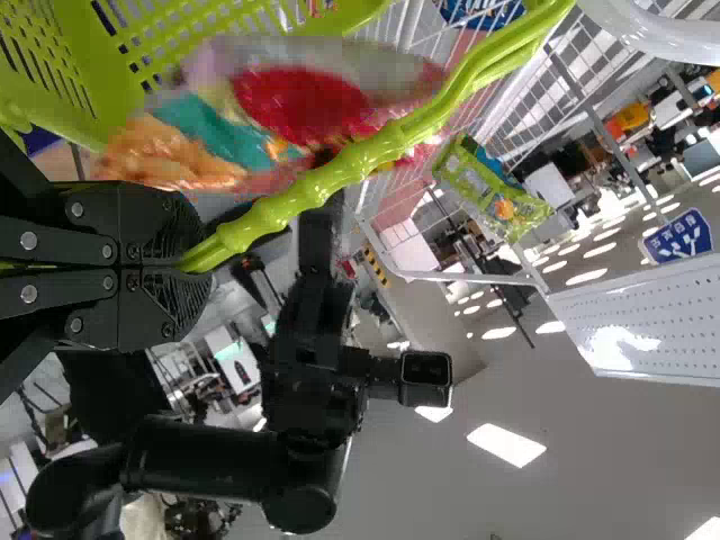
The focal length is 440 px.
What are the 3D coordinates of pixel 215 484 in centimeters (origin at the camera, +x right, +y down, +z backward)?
(-13.3, 20.3, -40.6)

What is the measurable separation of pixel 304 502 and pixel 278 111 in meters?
0.333

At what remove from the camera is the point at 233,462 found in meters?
0.411

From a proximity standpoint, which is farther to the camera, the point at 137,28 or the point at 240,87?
the point at 137,28

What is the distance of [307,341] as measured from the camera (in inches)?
12.67

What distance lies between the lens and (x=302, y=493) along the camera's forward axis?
385 mm

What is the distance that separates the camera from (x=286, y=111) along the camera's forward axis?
204 mm

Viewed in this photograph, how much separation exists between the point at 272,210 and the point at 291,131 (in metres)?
0.054

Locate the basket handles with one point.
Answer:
(371,158)

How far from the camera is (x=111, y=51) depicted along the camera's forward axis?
0.331 m

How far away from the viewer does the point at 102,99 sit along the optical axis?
0.322m

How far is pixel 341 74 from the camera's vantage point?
202mm

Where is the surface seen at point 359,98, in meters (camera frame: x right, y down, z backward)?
(0.000, -0.077, -0.203)

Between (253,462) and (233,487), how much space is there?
0.029m

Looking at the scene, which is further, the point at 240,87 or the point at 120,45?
the point at 120,45

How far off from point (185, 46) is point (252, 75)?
0.188 metres

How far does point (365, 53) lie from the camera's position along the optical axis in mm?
204
